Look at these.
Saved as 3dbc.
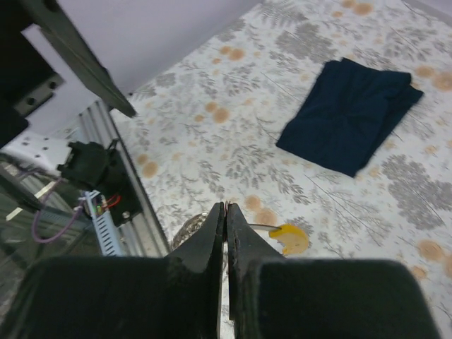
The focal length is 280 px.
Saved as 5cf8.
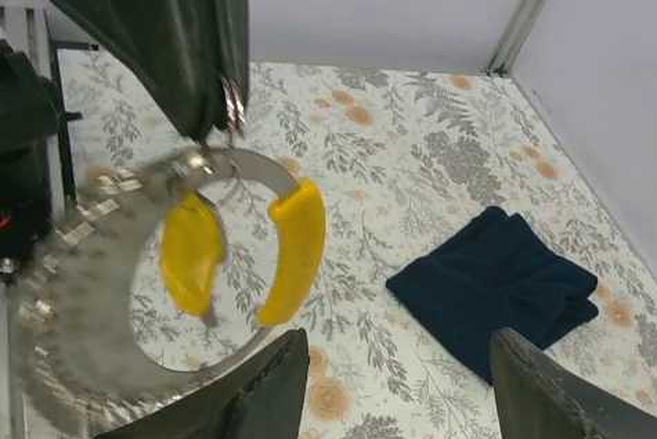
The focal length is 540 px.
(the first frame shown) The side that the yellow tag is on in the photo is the right.
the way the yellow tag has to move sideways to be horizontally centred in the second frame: right.
